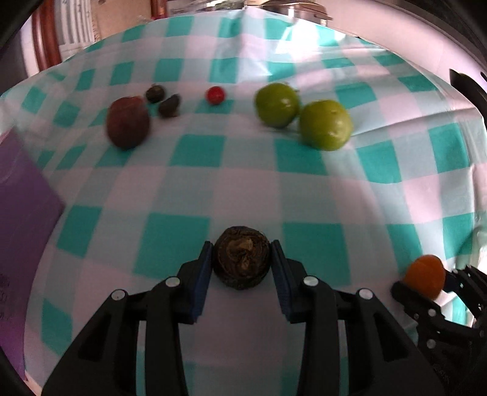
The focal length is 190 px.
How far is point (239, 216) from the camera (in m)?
0.152
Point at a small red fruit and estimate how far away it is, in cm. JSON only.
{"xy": [215, 95], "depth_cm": 25.2}
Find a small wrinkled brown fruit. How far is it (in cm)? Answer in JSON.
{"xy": [242, 260], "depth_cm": 9.9}
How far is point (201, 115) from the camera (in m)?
0.250
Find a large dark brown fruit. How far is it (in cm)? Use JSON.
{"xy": [128, 122], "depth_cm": 17.5}
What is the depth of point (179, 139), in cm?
21.5
